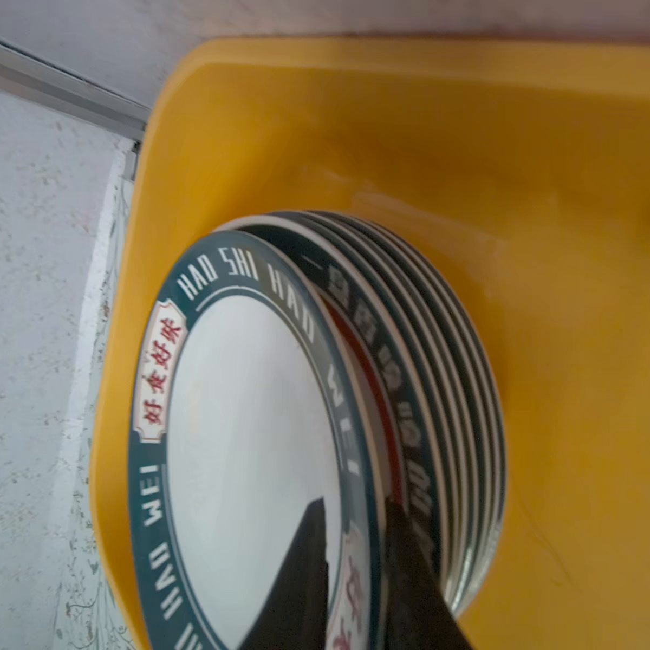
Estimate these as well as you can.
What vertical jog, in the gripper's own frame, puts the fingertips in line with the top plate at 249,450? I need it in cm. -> down 2.2
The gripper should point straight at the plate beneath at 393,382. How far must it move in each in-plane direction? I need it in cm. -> right 1.1, up 3.0
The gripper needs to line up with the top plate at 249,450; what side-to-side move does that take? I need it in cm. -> left 4.0
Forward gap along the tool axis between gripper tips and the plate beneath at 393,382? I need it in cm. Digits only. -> 1.6
